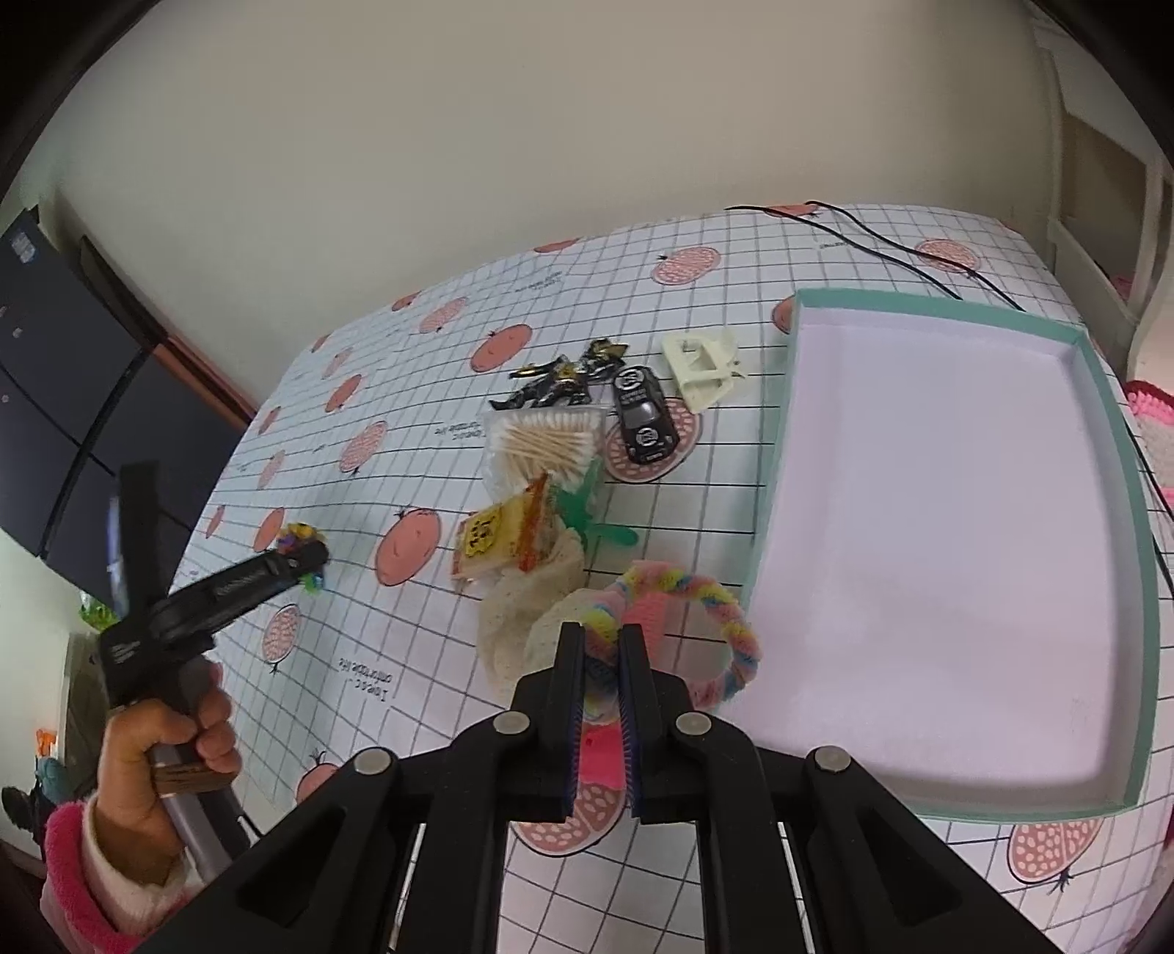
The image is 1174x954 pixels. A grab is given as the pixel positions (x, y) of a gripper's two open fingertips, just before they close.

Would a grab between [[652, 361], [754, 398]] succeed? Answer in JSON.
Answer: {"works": true}

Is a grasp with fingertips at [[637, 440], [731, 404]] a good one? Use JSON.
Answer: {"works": false, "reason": "slips"}

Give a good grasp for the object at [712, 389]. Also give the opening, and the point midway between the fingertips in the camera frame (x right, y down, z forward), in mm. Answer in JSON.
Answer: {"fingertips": [[666, 391], [751, 359]], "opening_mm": 61, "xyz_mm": [74, -93, 276]}

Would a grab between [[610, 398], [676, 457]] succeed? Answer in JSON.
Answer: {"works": true}

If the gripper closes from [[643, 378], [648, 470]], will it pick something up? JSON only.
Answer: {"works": true}

